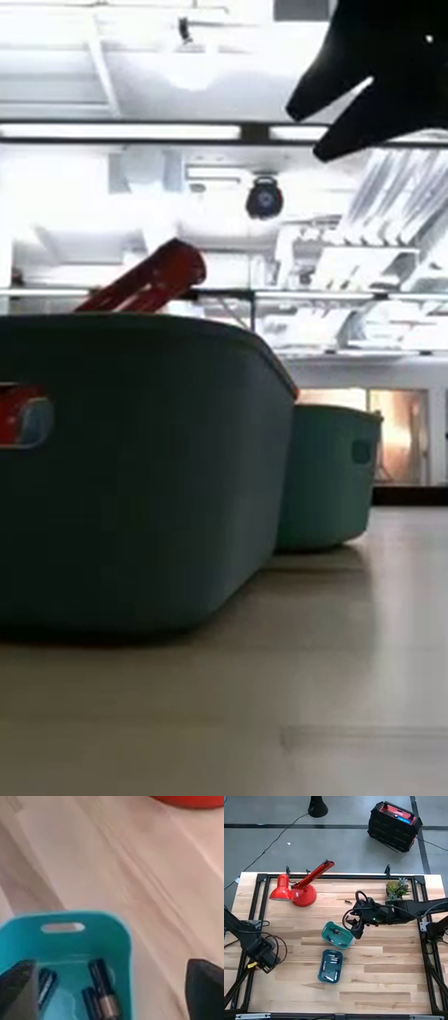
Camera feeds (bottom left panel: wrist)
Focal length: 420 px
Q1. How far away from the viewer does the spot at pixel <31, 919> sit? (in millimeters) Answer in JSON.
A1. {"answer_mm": 306}

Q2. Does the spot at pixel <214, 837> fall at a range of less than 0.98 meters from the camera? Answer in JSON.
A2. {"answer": true}

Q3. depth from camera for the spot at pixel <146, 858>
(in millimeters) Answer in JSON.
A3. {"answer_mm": 397}

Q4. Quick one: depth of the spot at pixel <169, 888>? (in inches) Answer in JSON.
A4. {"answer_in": 14.9}

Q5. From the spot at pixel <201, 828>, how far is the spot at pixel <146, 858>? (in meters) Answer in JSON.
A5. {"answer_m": 0.062}

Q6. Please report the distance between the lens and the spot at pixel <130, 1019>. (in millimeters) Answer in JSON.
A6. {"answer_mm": 294}

